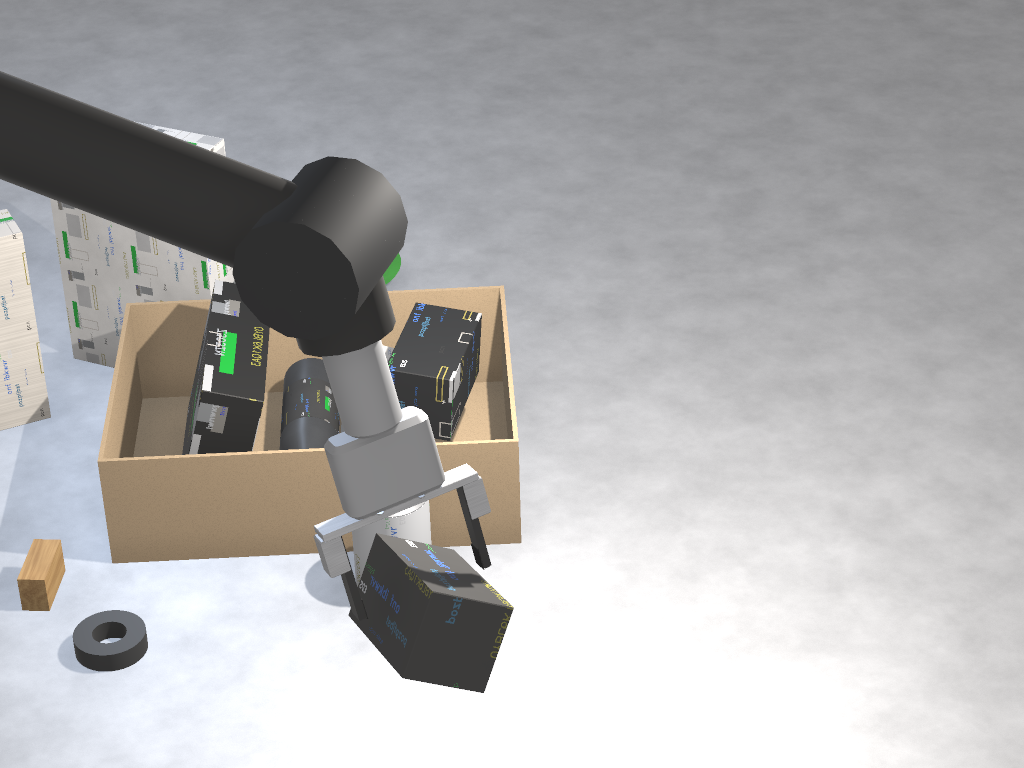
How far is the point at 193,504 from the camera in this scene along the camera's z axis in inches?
87.64

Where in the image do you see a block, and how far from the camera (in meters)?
[41, 575], 2.183 meters

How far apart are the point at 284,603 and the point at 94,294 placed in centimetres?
50.6

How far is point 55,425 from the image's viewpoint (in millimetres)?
2471

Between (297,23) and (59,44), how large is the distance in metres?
0.343

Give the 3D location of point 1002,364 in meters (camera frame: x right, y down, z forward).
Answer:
(0.536, -0.021, 2.527)

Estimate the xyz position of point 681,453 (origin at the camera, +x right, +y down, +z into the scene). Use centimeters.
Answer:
(17.5, 7.2, 239.6)

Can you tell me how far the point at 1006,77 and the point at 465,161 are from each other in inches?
30.10

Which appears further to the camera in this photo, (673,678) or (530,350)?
(530,350)

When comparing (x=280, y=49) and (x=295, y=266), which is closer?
(x=295, y=266)

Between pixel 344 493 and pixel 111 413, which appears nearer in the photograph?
pixel 344 493

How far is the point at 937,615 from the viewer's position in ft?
7.076

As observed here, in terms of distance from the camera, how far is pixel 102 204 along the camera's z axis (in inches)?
64.92

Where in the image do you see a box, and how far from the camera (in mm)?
(431, 613), 1715 mm

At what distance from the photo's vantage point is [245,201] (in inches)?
64.31

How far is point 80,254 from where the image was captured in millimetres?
2501

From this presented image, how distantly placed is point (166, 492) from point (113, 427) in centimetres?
10.6

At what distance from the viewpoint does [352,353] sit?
1.676m

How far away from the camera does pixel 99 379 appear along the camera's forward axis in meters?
2.548
